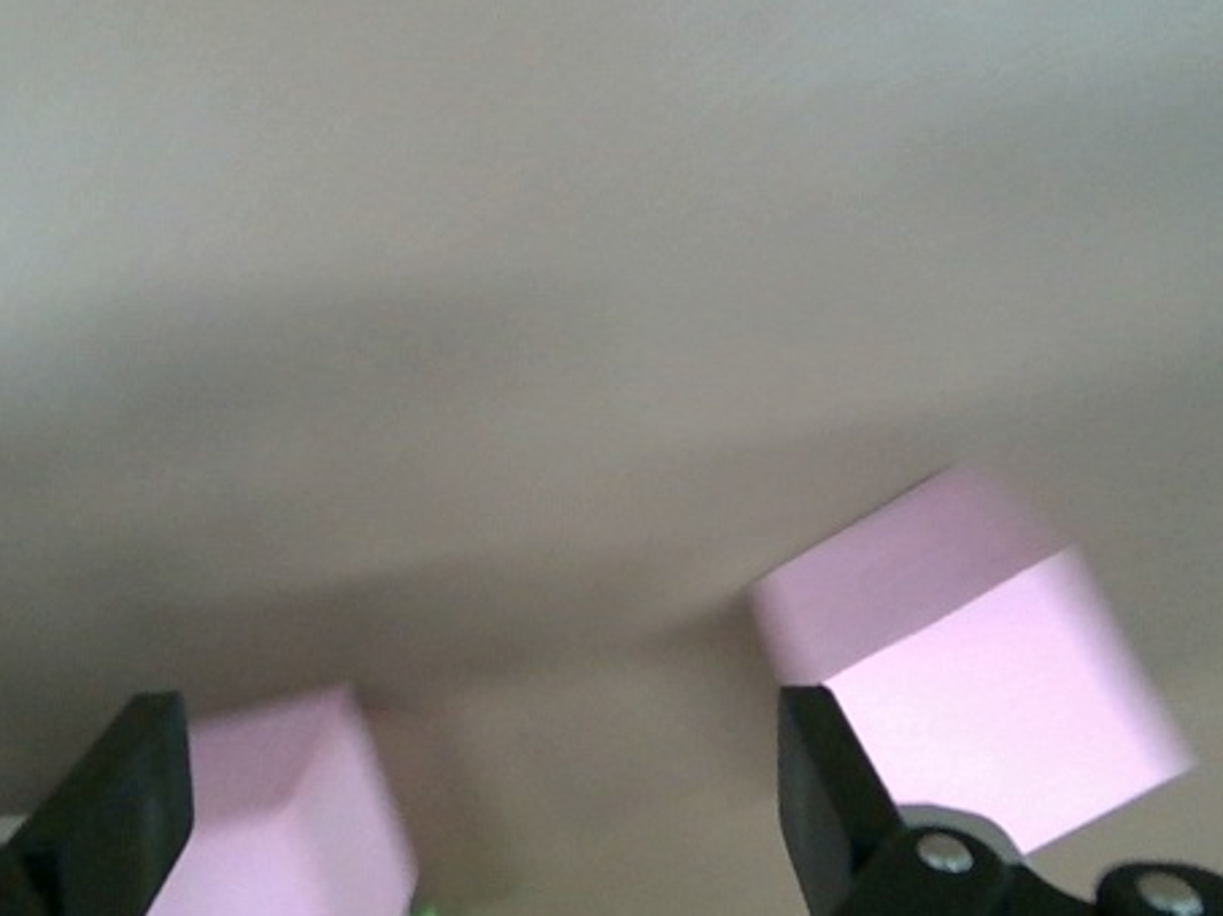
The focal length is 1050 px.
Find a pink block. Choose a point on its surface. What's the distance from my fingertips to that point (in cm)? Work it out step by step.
Where the fingertips would meet: at (488, 706), depth ≈ 16.4 cm
Pink block: at (978, 666), depth ≈ 22.0 cm
Forward = object depth - fingertip depth = 22.0 - 16.4 = 5.6 cm
Right of the fingertips ≈ 10.0 cm
Down from the fingertips ≈ 1.2 cm
Distance = √(forward² + right² + down²) = √(5.6² + 10.0² + 1.2²) = 11.5 cm
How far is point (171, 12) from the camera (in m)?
0.260
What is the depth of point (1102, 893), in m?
0.102
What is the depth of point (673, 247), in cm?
26.8
